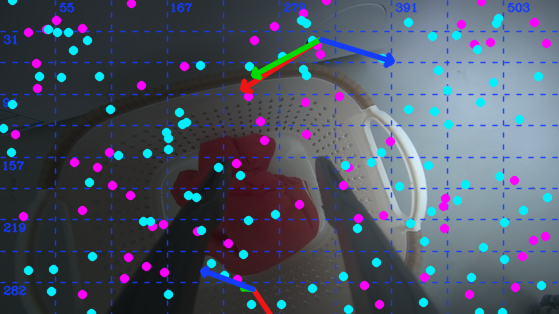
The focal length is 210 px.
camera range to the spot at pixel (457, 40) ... 41.2 centimeters.
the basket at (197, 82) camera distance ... 20.3 centimeters.
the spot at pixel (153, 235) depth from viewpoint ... 26.3 centimeters.
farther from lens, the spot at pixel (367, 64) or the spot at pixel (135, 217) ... The spot at pixel (367, 64).
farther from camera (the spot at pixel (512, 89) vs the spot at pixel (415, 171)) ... The spot at pixel (512, 89).
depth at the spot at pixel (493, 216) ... 35.4 centimeters.
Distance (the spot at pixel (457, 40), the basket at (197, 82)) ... 50.7 centimeters.
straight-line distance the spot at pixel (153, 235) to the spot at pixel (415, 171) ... 30.0 centimeters.
